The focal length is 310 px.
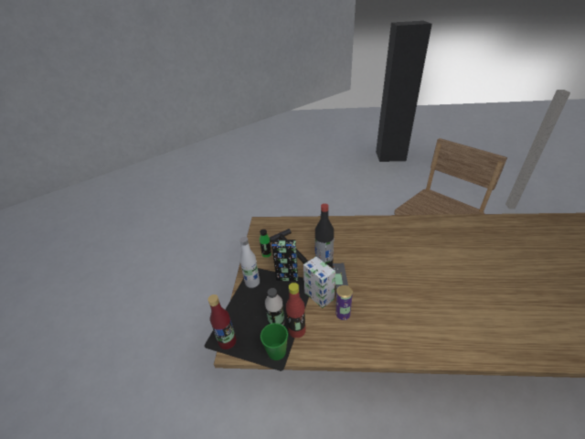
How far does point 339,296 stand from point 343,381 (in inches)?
35.43

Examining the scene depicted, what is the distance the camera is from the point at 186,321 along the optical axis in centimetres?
201.6

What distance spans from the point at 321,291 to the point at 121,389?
4.580 ft

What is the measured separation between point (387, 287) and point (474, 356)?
0.349 metres

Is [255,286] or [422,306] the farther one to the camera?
[255,286]

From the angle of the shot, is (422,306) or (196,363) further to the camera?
(196,363)

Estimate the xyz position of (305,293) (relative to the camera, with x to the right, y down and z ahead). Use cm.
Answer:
(5.1, 28.5, 118.7)

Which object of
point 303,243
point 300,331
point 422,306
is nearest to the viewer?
point 300,331

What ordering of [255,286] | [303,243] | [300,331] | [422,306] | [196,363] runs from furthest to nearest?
[196,363]
[303,243]
[255,286]
[422,306]
[300,331]

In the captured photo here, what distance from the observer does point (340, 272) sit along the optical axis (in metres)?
1.216

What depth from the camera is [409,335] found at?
1.031m

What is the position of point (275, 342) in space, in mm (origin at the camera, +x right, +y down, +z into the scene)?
(-57, 411, 1026)

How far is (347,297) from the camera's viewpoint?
3.311 feet

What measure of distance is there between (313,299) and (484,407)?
114.1cm

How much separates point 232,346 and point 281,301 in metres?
0.225

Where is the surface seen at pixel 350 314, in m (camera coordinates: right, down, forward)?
(0.207, 0.337, 1.093)

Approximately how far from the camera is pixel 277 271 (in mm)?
1216

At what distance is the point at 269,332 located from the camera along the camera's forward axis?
3.256ft

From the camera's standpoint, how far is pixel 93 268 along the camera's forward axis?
2458mm

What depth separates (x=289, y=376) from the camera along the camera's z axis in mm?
1698

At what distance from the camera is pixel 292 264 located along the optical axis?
3.897 feet

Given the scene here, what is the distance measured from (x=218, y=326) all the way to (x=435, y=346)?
0.698 m
